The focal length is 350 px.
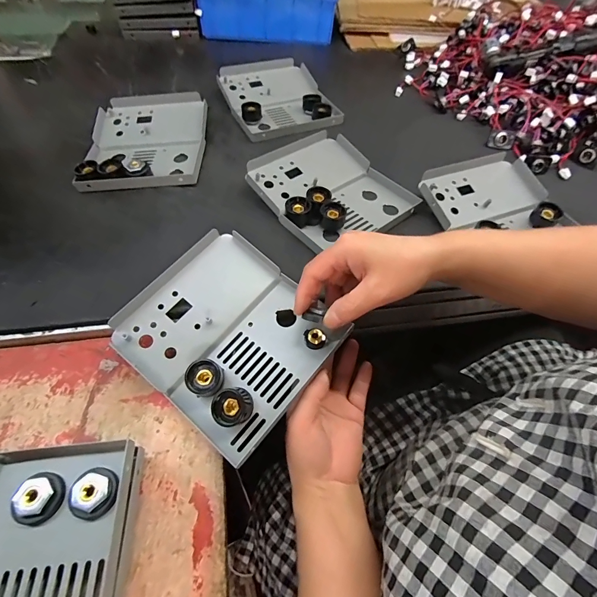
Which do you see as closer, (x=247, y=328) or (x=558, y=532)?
(x=558, y=532)

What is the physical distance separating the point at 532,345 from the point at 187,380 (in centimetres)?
42.2

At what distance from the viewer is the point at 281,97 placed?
0.586 m

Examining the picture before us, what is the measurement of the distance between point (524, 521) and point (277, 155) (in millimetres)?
435

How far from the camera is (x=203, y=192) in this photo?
1.467 ft

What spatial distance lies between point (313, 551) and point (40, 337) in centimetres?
30.8

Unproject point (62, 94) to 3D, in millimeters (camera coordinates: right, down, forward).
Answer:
(-418, -362, 614)

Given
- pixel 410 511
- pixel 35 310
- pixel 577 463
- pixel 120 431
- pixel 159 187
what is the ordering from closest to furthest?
1. pixel 577 463
2. pixel 410 511
3. pixel 120 431
4. pixel 35 310
5. pixel 159 187

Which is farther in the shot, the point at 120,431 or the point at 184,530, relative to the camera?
the point at 120,431

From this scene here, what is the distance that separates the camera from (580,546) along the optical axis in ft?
0.523

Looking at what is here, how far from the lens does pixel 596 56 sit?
0.562 m

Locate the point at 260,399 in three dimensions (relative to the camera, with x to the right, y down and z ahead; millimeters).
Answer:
(-33, 88, 305)

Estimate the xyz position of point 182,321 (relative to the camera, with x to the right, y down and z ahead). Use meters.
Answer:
(-0.110, 0.022, 0.330)

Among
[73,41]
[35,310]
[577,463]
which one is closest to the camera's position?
[577,463]

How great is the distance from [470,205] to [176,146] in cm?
40.4

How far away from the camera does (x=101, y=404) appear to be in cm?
30.5

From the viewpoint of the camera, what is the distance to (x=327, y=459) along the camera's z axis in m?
0.289

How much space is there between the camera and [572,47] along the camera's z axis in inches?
22.50

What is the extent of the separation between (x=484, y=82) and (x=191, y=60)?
57.6 centimetres

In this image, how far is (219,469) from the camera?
0.924 feet

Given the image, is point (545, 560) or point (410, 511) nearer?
point (545, 560)

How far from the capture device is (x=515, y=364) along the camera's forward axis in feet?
1.419

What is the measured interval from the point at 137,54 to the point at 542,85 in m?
0.763
